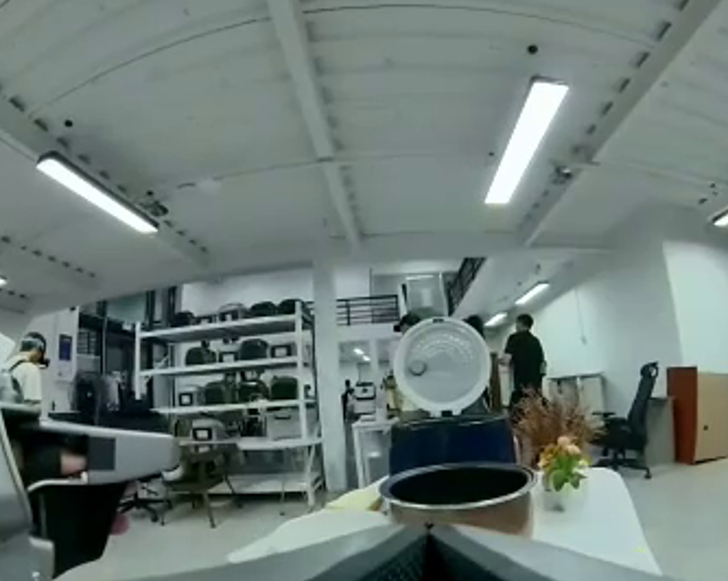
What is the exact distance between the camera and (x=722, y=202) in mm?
2366

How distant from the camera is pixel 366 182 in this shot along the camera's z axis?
9.994 ft

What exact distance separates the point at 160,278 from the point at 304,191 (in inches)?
99.39

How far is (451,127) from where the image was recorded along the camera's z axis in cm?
235.2

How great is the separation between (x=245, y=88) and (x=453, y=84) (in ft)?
4.193

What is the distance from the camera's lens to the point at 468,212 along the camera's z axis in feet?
11.516

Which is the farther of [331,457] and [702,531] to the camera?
[331,457]

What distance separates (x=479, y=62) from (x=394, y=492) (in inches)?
88.85

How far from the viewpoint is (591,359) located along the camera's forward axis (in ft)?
12.672

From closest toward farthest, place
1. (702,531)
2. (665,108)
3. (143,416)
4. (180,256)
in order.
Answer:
(702,531), (665,108), (143,416), (180,256)

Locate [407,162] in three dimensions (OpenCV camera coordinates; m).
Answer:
(0.339, -1.082, 2.773)

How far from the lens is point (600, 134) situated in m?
2.059

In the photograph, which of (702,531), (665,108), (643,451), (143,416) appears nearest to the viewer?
(702,531)

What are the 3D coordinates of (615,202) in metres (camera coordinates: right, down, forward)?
(2.643, -1.104, 2.985)

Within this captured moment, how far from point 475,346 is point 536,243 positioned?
11.473 ft

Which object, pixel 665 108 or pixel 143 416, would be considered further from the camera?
pixel 143 416

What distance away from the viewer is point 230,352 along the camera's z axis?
140.03 inches

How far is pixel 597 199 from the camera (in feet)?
9.837

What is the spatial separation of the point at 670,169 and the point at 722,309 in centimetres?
173.3

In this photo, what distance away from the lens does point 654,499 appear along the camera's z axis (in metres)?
1.539

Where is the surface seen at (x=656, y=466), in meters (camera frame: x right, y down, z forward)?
(2.877, 1.639, 2.135)

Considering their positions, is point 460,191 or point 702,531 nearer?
point 702,531

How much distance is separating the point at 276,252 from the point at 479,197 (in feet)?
7.853
